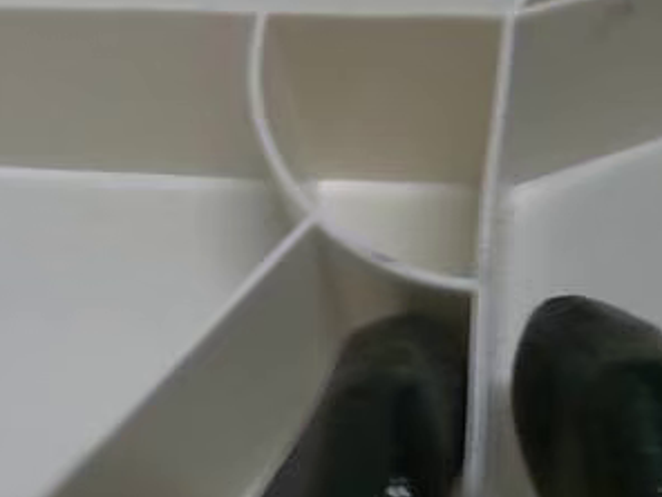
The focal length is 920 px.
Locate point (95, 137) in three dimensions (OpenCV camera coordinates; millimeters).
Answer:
(-37, -18, 150)

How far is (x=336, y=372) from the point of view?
81 mm

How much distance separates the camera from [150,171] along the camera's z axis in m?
0.152

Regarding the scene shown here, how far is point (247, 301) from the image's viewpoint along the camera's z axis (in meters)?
0.102

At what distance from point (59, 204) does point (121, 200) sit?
0.44 inches

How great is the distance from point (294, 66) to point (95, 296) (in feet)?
0.156

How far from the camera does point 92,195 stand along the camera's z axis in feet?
0.504

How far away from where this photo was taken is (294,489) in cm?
6.7

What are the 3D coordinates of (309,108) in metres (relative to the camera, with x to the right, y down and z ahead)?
(-0.003, -0.019, 0.129)

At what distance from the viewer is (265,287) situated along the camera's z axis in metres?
0.103

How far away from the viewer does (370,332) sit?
0.283ft

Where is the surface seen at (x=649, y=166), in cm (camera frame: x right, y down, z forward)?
(4.4, -1.1, 12.2)

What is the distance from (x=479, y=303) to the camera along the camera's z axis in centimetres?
9.2

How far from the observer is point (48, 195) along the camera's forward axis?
0.156m

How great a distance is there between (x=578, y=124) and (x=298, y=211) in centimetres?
4.0
